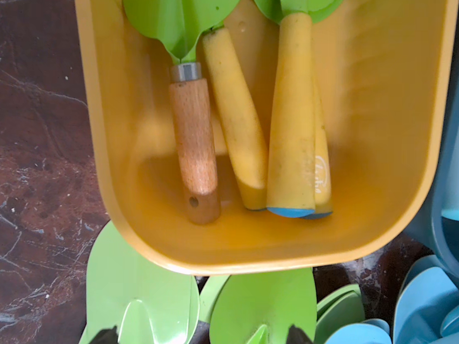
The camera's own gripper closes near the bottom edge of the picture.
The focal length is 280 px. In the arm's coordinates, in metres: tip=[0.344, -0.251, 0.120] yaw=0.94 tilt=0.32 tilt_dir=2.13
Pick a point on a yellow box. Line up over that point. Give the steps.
Yellow box: pixel (408, 143)
Going straight down, the gripper lands at: (190, 281)
Offset right in the image ≈ 0.118 m
Offset up in the image ≈ 0.060 m
Image right, in the arm's axes = (cos(yaw), sin(yaw)) = (cos(0.94), sin(0.94)) = (0.590, 0.808)
Image up, in the arm's axes = (-sin(yaw), cos(yaw)) = (-0.808, 0.590)
Move = offset right × image right + offset up × image up = 0.118 × (0.590, 0.808) + 0.060 × (-0.808, 0.590) = (0.021, 0.131) m
Goal = tip + move = (0.344, -0.251) + (0.021, 0.131) = (0.365, -0.120) m
Distance to move = √(0.021² + 0.131²) = 0.133 m
Lined up before the move (within 0.02 m)? 0.133 ≥ 0.02, so no
